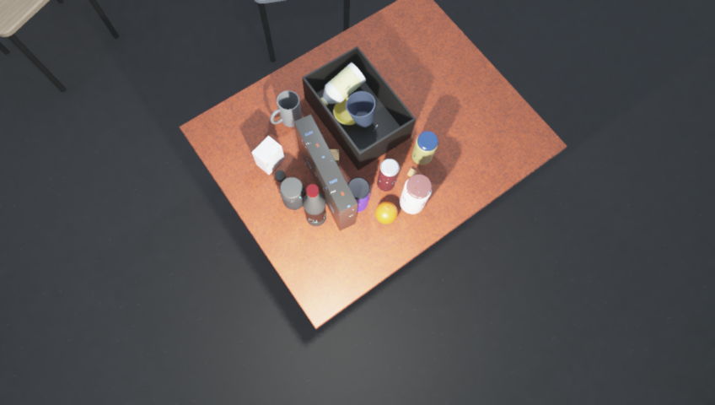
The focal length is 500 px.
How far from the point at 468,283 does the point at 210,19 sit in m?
1.87

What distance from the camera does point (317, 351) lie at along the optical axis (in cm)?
211.2

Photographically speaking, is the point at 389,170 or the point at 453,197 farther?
the point at 453,197

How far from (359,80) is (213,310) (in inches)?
48.12

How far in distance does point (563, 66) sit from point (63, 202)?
2.54 m

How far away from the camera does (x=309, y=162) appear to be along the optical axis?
141.8 cm

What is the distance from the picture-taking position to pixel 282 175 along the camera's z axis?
4.874 ft

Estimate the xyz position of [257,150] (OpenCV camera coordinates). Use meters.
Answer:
(-0.286, -0.148, 1.432)

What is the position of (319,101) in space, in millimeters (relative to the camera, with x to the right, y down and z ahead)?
(-113, -296, 1469)

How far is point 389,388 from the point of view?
6.809ft

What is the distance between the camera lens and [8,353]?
2065 millimetres

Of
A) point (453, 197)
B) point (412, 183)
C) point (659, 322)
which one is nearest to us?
point (412, 183)

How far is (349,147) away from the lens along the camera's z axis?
4.790 ft

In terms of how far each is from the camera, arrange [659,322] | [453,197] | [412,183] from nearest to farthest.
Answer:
1. [412,183]
2. [453,197]
3. [659,322]

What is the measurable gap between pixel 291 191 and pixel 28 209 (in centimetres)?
157.7

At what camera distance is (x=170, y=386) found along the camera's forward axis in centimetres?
204.7

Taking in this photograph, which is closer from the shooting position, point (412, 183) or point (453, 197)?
point (412, 183)

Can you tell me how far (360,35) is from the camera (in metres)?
1.68

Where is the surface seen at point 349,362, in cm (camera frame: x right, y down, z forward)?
(-3.4, 67.2, 210.3)

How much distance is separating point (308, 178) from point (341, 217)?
0.23m

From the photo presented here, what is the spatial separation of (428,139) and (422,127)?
0.15 metres

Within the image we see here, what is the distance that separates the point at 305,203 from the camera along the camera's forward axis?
132.1cm
